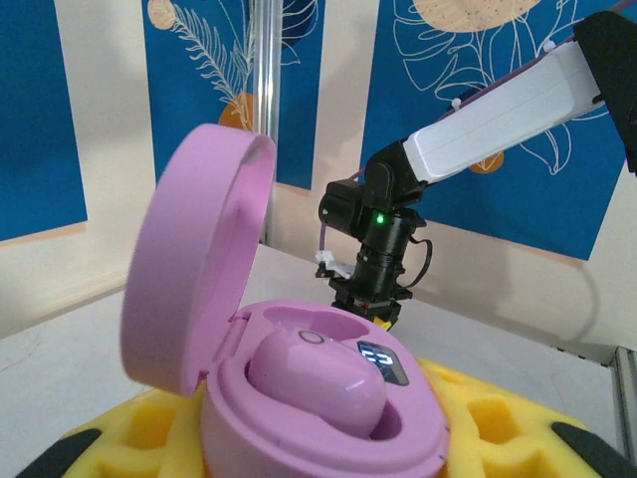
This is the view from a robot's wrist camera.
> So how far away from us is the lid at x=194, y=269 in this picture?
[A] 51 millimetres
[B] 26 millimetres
A
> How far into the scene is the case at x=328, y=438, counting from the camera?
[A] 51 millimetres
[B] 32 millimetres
A
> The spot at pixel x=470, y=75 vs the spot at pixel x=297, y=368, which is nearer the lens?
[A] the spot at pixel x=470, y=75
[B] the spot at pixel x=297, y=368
B
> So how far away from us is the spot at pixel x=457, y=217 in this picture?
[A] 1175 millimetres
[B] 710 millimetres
B
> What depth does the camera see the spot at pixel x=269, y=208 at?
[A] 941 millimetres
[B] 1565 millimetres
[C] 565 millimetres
A
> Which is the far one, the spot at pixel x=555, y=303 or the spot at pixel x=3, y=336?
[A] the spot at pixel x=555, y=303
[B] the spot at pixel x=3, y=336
A
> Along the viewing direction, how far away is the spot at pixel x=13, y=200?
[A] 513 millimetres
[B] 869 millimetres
A
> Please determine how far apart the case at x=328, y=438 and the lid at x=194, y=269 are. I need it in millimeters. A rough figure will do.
28 millimetres
